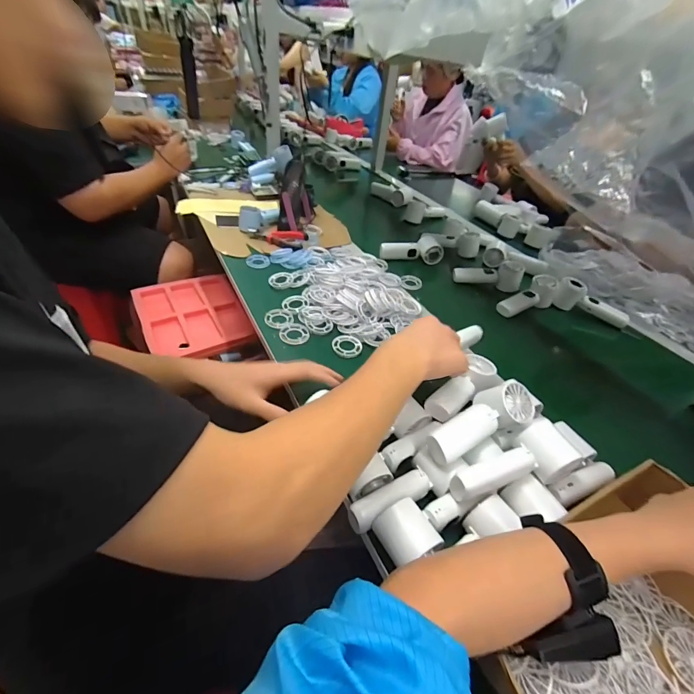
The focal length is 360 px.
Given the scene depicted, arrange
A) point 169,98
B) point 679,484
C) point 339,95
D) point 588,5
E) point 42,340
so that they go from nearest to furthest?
point 42,340, point 588,5, point 679,484, point 169,98, point 339,95

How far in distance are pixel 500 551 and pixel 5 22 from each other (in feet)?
1.848

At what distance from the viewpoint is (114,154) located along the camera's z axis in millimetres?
1194

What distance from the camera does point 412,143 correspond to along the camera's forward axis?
1664mm

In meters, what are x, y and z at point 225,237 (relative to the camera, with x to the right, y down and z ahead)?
(-0.307, -0.277, 0.911)

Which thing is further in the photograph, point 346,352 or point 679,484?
point 346,352

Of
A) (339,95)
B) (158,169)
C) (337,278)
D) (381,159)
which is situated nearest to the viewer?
(337,278)

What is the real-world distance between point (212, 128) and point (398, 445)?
1867 mm

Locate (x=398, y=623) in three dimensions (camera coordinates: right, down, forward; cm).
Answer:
(3.1, 16.9, 22.0)

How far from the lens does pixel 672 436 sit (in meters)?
0.639

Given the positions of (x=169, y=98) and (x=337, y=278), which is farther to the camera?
(x=169, y=98)

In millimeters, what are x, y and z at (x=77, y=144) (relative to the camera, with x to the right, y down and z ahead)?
(-716, -537, 957)

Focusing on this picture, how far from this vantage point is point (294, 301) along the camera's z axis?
2.370 ft

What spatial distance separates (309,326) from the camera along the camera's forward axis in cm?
66.3

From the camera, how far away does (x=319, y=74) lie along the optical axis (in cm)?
210.5

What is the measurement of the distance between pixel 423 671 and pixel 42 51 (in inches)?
19.87

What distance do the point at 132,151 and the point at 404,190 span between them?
4.505 feet

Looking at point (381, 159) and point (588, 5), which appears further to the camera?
point (381, 159)

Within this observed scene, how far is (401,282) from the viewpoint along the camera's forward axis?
0.826m

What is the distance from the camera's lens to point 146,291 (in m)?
1.073

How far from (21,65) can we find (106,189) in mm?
900

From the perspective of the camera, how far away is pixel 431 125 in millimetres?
1663

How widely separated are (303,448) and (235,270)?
2.173ft
